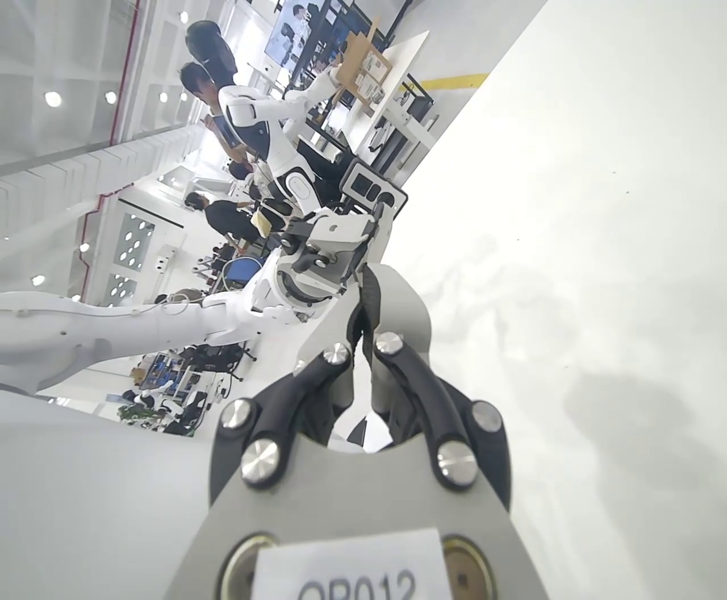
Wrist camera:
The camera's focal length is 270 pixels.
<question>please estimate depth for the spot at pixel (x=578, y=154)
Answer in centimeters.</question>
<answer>That's 26.7 cm.</answer>
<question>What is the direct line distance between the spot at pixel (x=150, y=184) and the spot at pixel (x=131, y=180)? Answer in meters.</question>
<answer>Close to 0.412 m.</answer>
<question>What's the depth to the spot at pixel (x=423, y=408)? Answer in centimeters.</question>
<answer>Roughly 7.0 cm.</answer>
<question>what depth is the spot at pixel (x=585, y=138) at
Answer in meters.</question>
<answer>Around 0.267 m.</answer>
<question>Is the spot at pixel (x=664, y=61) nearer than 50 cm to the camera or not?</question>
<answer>Yes</answer>
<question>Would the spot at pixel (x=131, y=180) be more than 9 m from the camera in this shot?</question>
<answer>No</answer>
